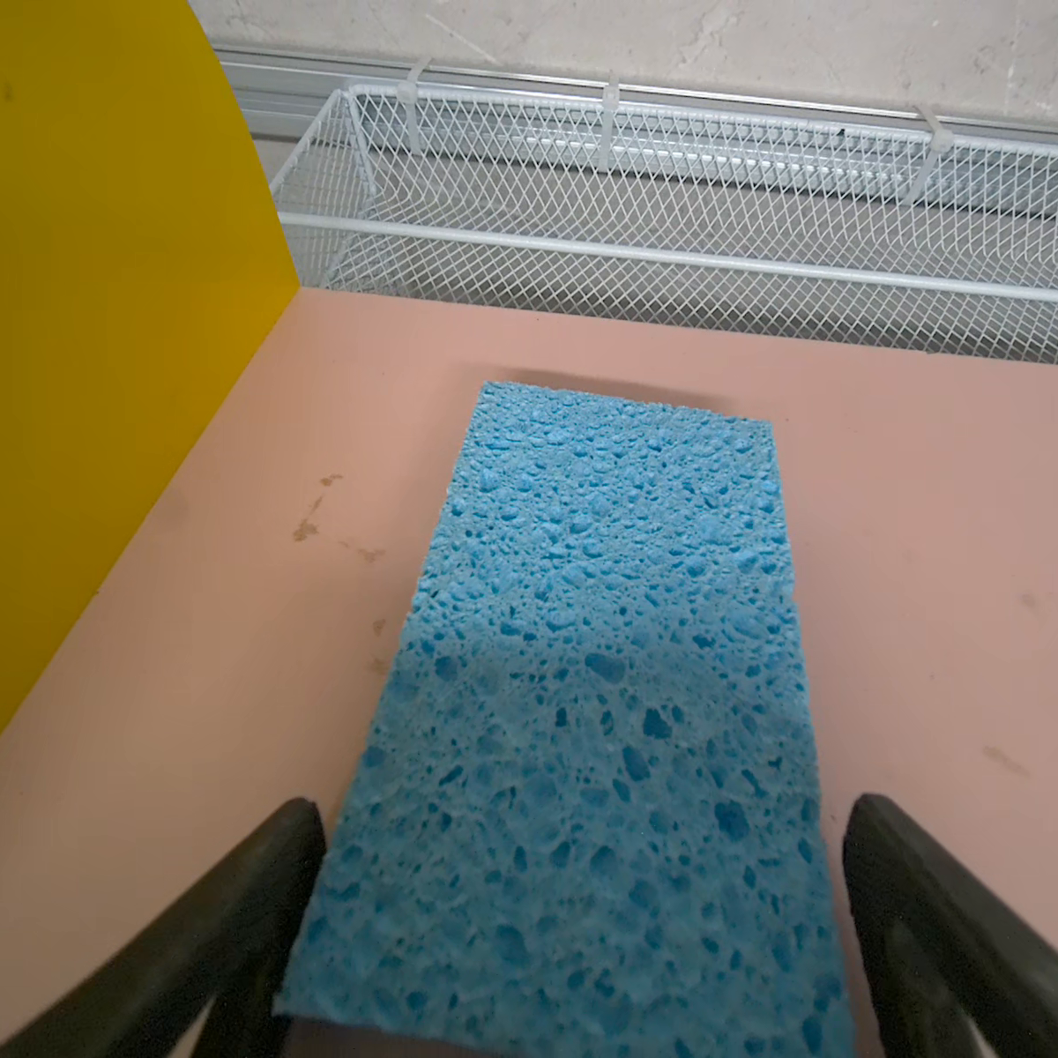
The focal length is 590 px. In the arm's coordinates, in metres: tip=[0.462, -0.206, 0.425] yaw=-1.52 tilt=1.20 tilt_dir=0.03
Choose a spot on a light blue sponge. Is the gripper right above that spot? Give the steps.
Light blue sponge: pixel (578, 894)
Going straight down, the gripper lands at: (581, 845)
Error right in the picture ~ 0.000 m
Error up in the picture ~ -0.008 m
Picture right, in the arm's axes = (cos(yaw), sin(yaw)) = (cos(-1.52), sin(-1.52)) = (0.051, -0.999)
Picture up, in the arm's axes = (-sin(yaw), cos(yaw)) = (0.999, 0.051)
Move = error right * picture right + error up * picture up = 0.000 * (0.051, -0.999) + (-0.008) * (0.999, 0.051) = (-0.008, 0.000) m
New position = tip + move = (0.462, -0.206) + (-0.008, 0.000) = (0.454, -0.206) m
Length of the move = sqrt((-0.008)**2 + 0.000**2) = 0.008 m
Lined up (within 0.02 m)? 0.008 < 0.02, so yes
